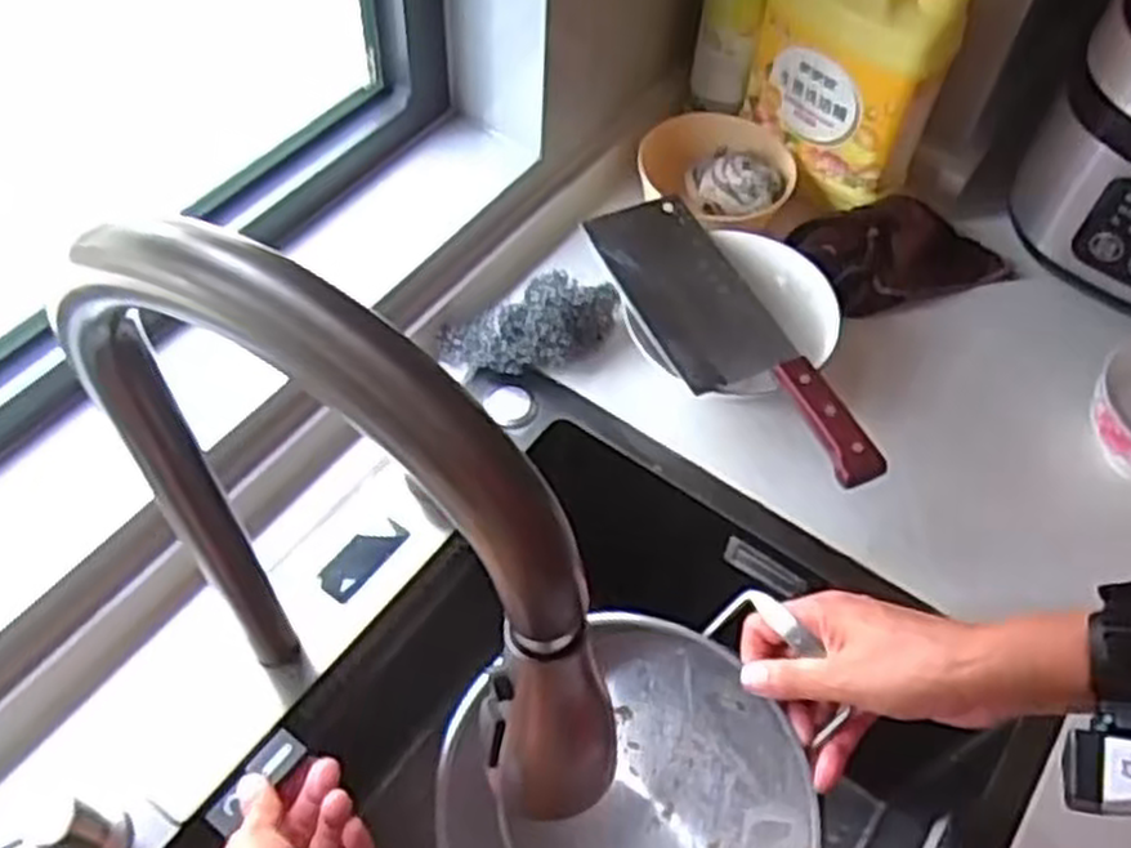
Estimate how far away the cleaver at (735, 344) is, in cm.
68.4
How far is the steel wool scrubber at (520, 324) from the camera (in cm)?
72.3
